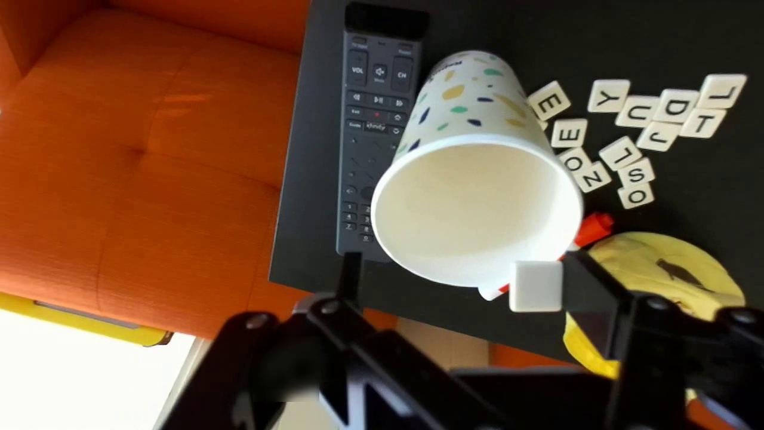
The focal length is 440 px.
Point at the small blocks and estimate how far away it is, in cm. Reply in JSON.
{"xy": [647, 120], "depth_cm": 26.3}
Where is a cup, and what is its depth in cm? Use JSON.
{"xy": [477, 203], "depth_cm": 24.2}
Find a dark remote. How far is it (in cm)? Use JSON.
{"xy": [379, 137], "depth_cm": 27.0}
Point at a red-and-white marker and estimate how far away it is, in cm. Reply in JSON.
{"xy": [594, 229], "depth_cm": 31.4}
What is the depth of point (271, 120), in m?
0.641
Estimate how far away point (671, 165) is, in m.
0.283
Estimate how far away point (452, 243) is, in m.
0.225
